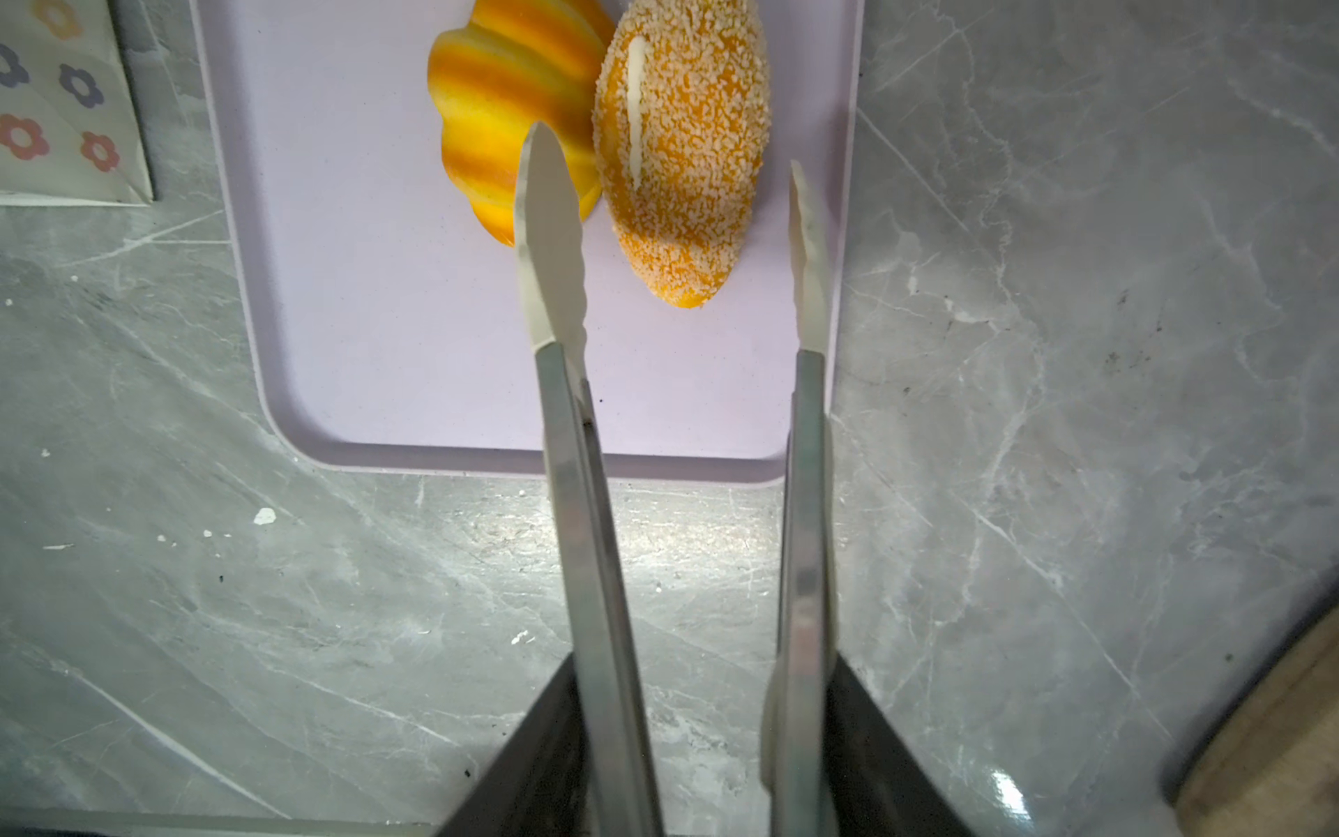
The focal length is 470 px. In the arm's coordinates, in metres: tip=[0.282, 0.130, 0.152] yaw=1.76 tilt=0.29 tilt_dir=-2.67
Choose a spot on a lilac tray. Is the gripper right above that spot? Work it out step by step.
Lilac tray: pixel (374, 274)
Where the gripper would land: (718, 459)
Gap right in the image ≈ -0.162 m
Gap up in the image ≈ 0.082 m
Image right, in the arm's axes = (cos(yaw), sin(yaw)) = (cos(1.76), sin(1.76)) = (-0.188, 0.982)
Image up, in the arm's axes = (-sin(yaw), cos(yaw)) = (-0.982, -0.188)
Move = gap right * image right + gap up * image up = -0.162 * (-0.188, 0.982) + 0.082 * (-0.982, -0.188) = (-0.050, -0.175) m
Goal = tip + move = (0.282, 0.130) + (-0.050, -0.175) = (0.232, -0.045) m
Length of the move = sqrt((-0.050)^2 + (-0.175)^2) = 0.182 m
Lined up (within 0.02 m)? 0.182 >= 0.02, so no
